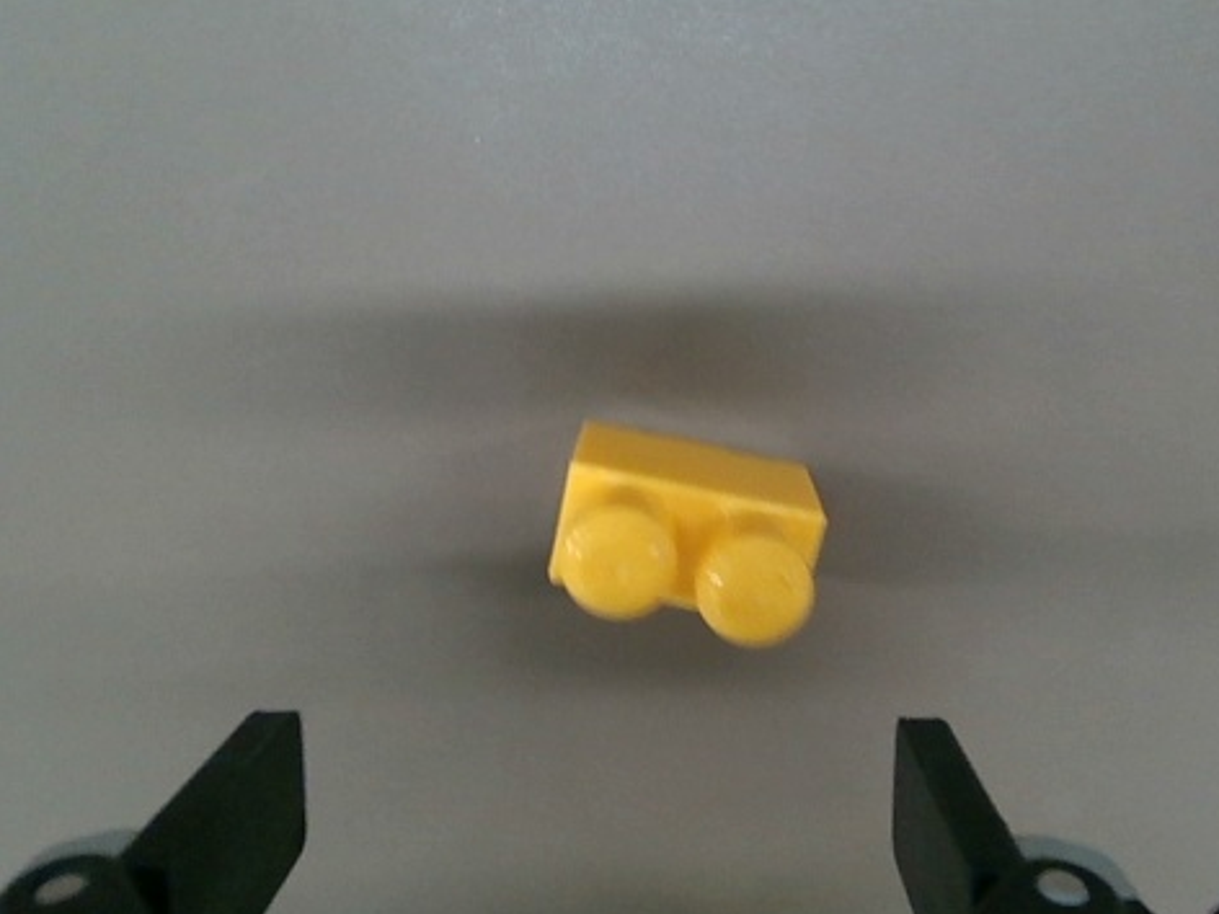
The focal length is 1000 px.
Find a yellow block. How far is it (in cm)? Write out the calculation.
Location: (672, 522)
Opposite edges: (560, 512), (813, 561)
Size in the image = sqrt((813 - 560)^2 + (561 - 512)^2) = 258 px
Real size: about 6.0 cm
Distance from the camera = focal length * real size / size in the image = 1000 * 6.0 / 258 = 23.3 cm
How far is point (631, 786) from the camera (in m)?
0.30
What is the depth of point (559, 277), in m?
0.26
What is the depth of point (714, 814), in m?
0.30
